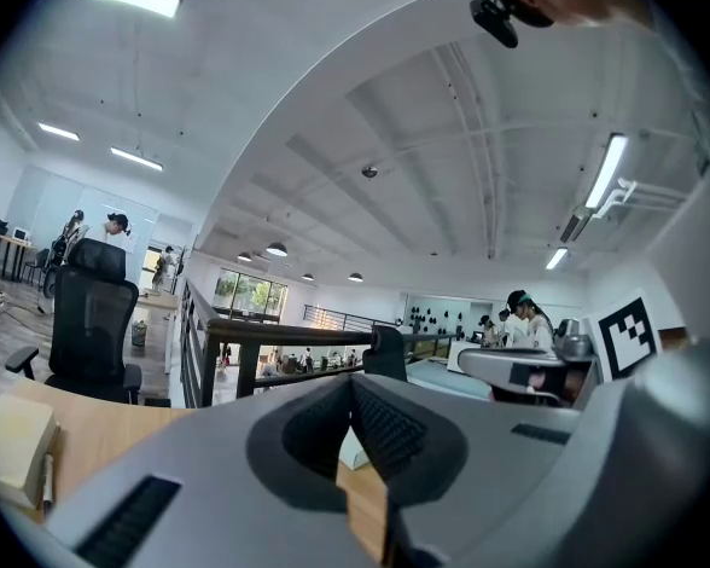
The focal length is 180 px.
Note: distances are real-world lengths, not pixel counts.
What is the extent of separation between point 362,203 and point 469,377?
3.893 meters

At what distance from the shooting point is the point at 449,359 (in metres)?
1.495

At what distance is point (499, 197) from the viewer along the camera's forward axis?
253.5 centimetres

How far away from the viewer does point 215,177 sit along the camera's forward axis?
3.380 metres

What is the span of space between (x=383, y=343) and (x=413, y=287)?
16.805 ft

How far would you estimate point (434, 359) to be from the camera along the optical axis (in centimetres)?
185.4

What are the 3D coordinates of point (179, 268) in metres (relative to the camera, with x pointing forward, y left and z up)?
(3.062, 3.910, 0.348)

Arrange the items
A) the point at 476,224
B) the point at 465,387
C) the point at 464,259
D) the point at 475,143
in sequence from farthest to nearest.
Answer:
1. the point at 464,259
2. the point at 476,224
3. the point at 475,143
4. the point at 465,387

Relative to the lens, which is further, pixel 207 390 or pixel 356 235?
pixel 356 235

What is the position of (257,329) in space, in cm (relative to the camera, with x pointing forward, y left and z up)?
(59.1, 34.7, -16.3)

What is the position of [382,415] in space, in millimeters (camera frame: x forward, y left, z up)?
(75, -13, -62)

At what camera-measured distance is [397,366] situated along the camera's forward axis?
1123 millimetres

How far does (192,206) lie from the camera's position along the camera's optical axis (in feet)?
10.877

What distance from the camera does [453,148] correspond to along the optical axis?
2.084 meters

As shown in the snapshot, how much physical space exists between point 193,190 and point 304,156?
3.126 metres

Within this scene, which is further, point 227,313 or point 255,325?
point 227,313

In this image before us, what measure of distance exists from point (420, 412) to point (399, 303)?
6.109m

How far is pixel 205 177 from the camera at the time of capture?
3320 millimetres

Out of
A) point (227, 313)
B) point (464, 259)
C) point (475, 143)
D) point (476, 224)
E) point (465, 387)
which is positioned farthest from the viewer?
point (227, 313)

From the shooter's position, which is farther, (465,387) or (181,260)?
(181,260)

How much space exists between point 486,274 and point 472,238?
1.223 m

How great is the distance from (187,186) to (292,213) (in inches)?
112.32

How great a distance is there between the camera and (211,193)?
11.961 ft
